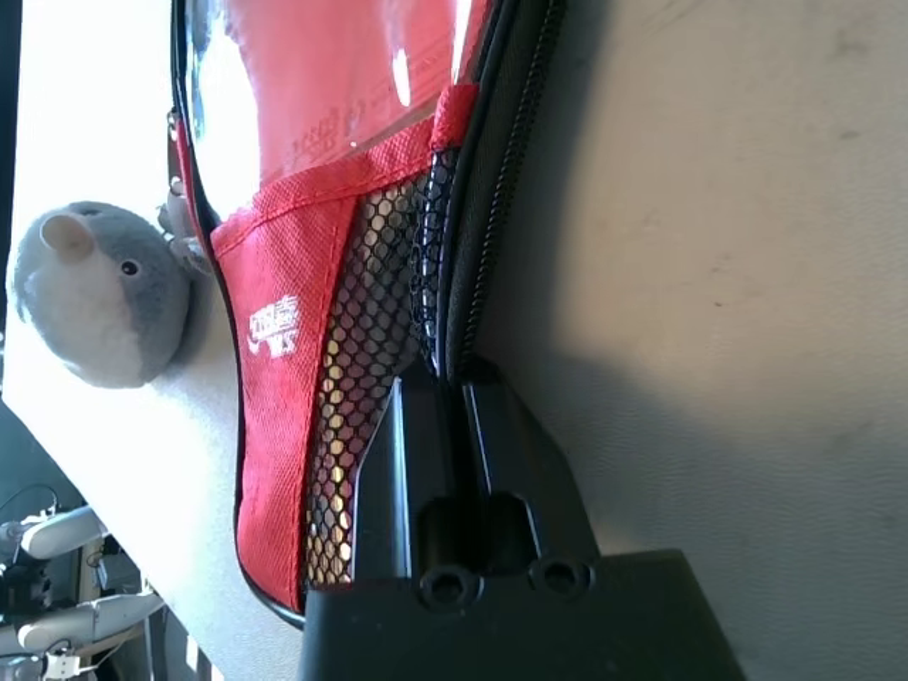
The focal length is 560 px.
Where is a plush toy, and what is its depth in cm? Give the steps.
Position in the image: (102, 294)
Endpoints: (37, 218), (170, 361)
Span in pixels = √((170 − 37)² + (361 − 218)²) = 195 px
Physical span ≈ 8.6 cm
Depth = focal length × physical span ÷ span in pixels = 560 × 8.6 ÷ 195 = 24.7 cm
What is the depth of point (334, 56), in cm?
17.6
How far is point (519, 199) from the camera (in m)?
0.144
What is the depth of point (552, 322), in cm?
13.8
